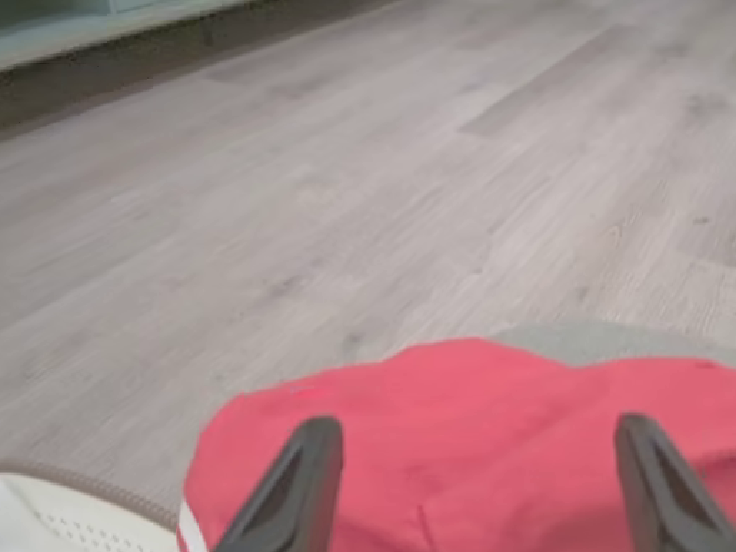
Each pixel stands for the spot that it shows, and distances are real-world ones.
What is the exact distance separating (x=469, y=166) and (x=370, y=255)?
15.47 inches

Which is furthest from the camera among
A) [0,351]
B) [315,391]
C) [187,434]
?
[0,351]

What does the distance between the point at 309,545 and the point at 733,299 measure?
106.8 cm

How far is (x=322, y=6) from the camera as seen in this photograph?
2.66 meters

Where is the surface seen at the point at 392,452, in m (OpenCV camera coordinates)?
(0.008, 0.057, 0.222)

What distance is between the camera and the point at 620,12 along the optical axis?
2.58 metres

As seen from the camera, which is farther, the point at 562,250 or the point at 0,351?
the point at 562,250

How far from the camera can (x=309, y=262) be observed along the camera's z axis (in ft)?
3.77

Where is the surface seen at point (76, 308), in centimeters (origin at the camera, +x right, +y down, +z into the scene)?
(-41.4, 5.1, 107.3)

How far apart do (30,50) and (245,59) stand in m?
0.66

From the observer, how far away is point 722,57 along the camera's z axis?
2066 millimetres

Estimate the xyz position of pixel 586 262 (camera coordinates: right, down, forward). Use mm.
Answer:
(352, -24, 1104)

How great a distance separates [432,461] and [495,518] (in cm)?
5.1

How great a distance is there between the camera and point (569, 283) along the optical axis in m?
1.06

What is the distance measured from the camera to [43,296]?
110.5cm

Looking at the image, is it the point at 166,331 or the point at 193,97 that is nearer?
the point at 166,331

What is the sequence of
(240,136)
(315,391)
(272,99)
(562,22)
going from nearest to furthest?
1. (315,391)
2. (240,136)
3. (272,99)
4. (562,22)

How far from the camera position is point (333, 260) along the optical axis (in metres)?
1.15

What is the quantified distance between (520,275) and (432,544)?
951 millimetres

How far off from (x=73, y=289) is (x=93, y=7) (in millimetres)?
880

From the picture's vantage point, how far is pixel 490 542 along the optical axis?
155 mm

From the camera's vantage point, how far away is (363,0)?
9.005 feet

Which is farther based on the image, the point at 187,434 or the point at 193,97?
the point at 193,97
